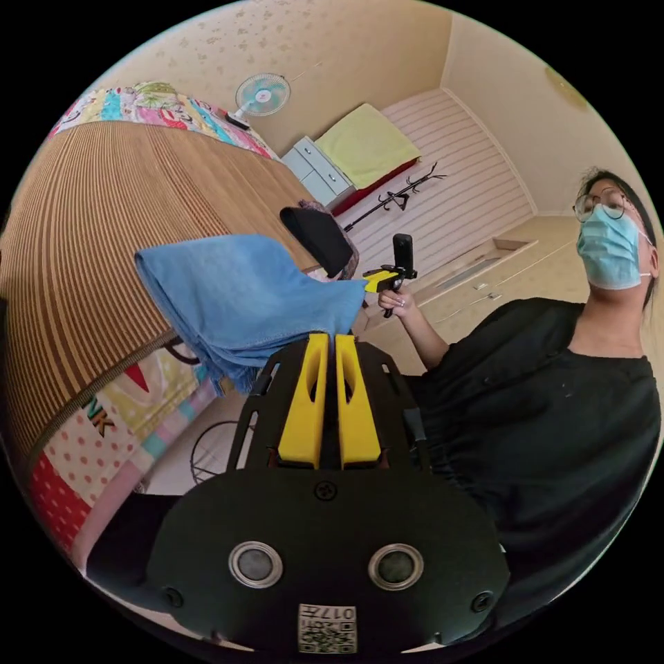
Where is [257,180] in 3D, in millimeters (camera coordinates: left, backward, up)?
(384, -739, 793)

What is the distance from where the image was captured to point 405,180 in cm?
211.8

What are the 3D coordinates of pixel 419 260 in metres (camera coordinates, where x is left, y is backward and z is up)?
(-1.356, -2.767, 1.245)

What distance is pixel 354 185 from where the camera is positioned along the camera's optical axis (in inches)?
83.02

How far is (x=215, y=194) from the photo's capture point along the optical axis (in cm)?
47.3

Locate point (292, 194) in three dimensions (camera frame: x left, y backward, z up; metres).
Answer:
(0.258, -1.007, 0.910)

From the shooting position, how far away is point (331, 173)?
1955 mm

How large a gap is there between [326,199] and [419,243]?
1.535m

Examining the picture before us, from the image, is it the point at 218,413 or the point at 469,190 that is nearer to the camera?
the point at 218,413

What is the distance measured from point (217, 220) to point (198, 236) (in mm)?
113

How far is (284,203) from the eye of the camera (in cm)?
85.8

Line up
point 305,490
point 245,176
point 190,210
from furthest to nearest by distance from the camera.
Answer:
point 245,176 > point 190,210 > point 305,490

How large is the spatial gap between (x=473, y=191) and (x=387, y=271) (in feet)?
10.397

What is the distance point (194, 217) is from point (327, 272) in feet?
1.943

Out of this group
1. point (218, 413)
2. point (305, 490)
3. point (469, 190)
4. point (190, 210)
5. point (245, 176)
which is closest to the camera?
point (305, 490)

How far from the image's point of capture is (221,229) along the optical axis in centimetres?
45.0

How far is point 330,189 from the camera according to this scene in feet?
6.810

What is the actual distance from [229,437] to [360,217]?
3088mm

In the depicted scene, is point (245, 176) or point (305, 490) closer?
point (305, 490)

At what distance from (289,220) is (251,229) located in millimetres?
257

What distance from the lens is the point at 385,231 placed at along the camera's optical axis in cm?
265.7

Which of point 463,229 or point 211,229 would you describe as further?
point 463,229

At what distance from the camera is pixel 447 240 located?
247.4cm
